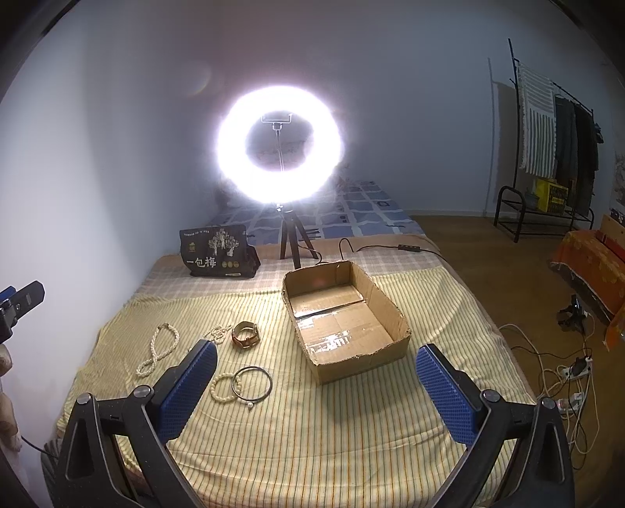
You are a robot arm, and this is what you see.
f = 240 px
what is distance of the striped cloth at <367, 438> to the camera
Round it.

27 centimeters

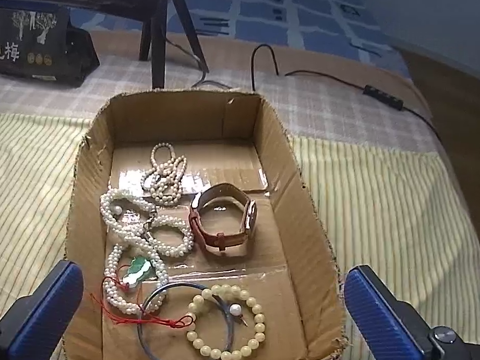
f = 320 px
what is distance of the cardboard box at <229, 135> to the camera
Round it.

36 centimeters

